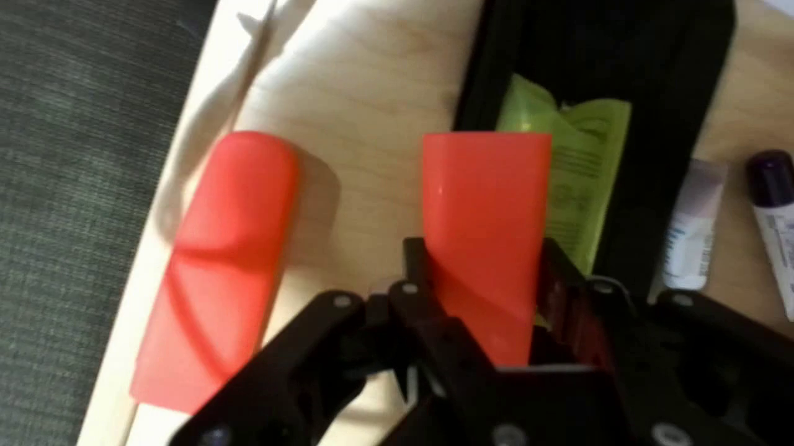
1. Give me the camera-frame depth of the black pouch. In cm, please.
17.8
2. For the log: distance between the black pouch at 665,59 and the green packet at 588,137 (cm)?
4.7
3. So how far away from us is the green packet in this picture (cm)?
17.0
